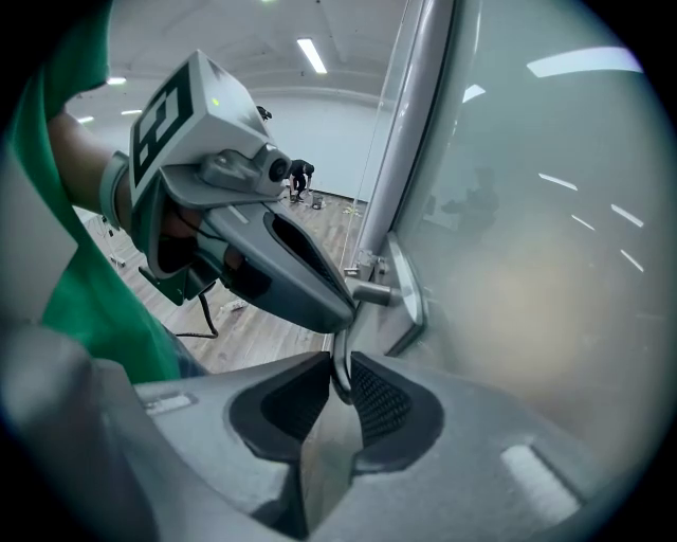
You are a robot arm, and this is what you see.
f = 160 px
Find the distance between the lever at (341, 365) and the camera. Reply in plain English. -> The estimated depth of the lever at (341, 365) from the camera is 0.083 meters.
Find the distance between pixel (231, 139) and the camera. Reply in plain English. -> The estimated depth of pixel (231, 139) from the camera is 0.088 meters.
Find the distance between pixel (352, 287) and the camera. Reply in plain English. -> The estimated depth of pixel (352, 287) from the camera is 0.148 meters.
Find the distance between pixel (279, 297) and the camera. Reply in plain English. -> The estimated depth of pixel (279, 297) from the camera is 0.097 meters.
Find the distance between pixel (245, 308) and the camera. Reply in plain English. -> The estimated depth of pixel (245, 308) from the camera is 1.201 meters.
